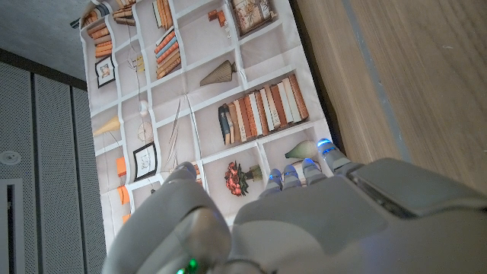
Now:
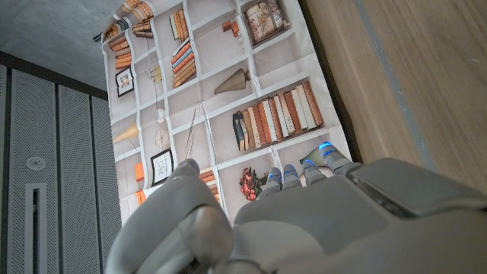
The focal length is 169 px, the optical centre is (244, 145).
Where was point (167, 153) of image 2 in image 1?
[151, 147]
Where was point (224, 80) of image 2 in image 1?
[209, 71]
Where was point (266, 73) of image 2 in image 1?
[253, 65]
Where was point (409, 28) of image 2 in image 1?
[388, 16]
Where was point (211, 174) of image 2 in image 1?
[197, 168]
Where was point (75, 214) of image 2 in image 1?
[56, 211]
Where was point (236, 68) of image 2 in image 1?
[222, 60]
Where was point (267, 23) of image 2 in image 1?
[254, 14]
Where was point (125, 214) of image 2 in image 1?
[106, 210]
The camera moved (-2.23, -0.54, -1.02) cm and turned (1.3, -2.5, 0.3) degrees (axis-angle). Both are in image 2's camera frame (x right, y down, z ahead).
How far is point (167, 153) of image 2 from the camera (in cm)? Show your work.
Same point in image 1: (151, 147)
Lens distortion: small
Without the rotation = (151, 147) rotated by (-1.3, 2.5, -0.3) degrees = (160, 151)
Shift in x = 160 - 167 = -7 px, too small to triangulate
Estimated depth: about 62.2 cm
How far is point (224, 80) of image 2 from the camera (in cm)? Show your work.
Same point in image 1: (209, 71)
Lens distortion: small, but non-square pixels can throw off triangulation
Estimated depth: about 59.5 cm
